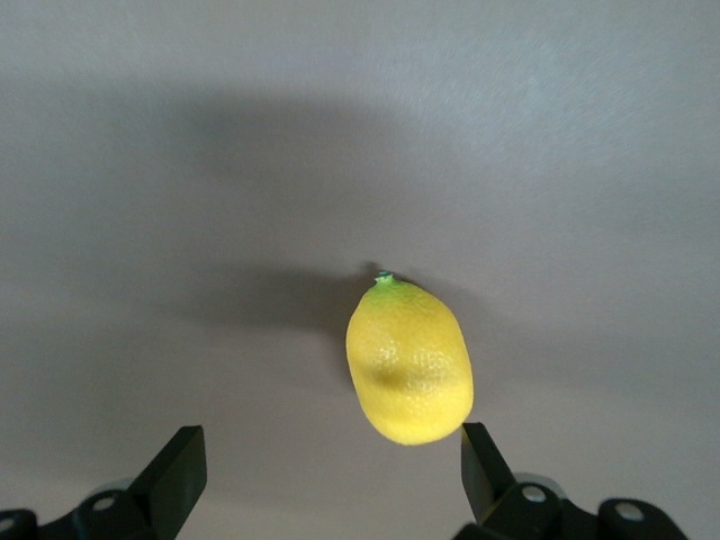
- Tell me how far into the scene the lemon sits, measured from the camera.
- ~195 mm.
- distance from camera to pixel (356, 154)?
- ~218 mm.
